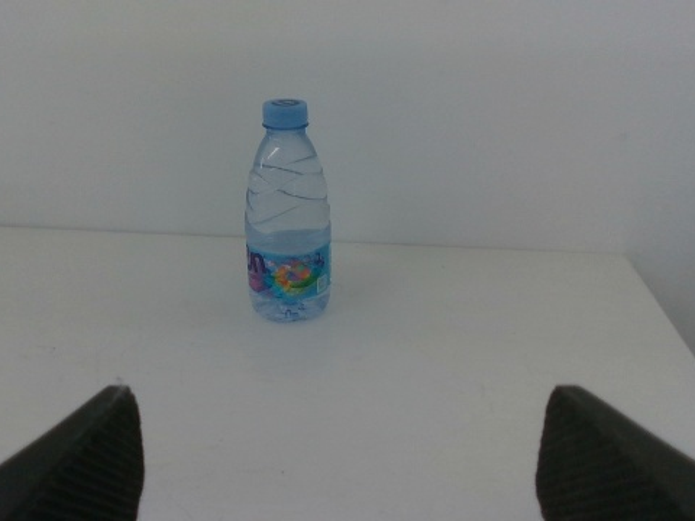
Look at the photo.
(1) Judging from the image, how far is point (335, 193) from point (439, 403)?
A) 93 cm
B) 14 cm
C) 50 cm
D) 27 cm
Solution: D) 27 cm
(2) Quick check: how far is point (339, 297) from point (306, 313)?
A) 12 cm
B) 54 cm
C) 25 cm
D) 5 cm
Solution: D) 5 cm
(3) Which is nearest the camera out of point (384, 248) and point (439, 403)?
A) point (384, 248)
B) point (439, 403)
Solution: B) point (439, 403)
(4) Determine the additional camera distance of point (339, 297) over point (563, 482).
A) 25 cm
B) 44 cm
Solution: B) 44 cm
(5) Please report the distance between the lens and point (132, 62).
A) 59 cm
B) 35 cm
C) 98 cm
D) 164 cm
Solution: A) 59 cm
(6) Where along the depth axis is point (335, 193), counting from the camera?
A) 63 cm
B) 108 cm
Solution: A) 63 cm
